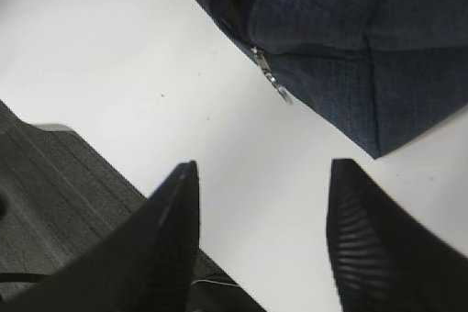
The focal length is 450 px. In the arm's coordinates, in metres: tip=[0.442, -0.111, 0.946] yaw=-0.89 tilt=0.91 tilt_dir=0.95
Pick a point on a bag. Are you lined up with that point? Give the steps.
Bag: pixel (387, 6)
Going straight down, the gripper lands at: (349, 252)
Gap right in the picture ≈ 0.040 m
Gap up in the picture ≈ 0.059 m
Picture right, in the arm's axes = (cos(yaw), sin(yaw)) = (cos(-0.89), sin(-0.89)) = (0.629, -0.777)
Picture up, in the arm's axes = (-sin(yaw), cos(yaw)) = (0.777, 0.629)
Move = gap right * picture right + gap up * picture up = 0.040 * (0.629, -0.777) + 0.059 * (0.777, 0.629) = (0.071, 0.006) m
Target = tip + move = (0.442, -0.111) + (0.071, 0.006) = (0.513, -0.105) m
Length of the move = sqrt(0.071^2 + 0.006^2) = 0.071 m
Lined up (within 0.02 m)? 0.071 >= 0.02, so no
